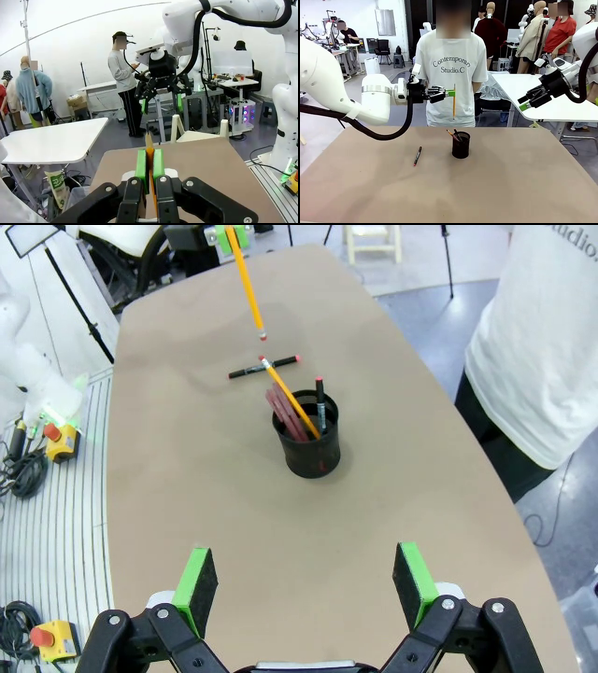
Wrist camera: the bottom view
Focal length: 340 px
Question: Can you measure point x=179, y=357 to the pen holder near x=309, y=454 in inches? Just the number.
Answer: 16.0

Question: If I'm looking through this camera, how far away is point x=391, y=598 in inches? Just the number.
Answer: 15.2

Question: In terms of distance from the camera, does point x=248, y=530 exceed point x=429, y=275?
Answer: No.

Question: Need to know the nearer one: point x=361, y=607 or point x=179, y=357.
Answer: point x=361, y=607

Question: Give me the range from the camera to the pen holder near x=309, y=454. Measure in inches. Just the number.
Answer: 16.8

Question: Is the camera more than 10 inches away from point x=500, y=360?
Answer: Yes.

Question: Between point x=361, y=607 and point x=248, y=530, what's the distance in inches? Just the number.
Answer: 7.2

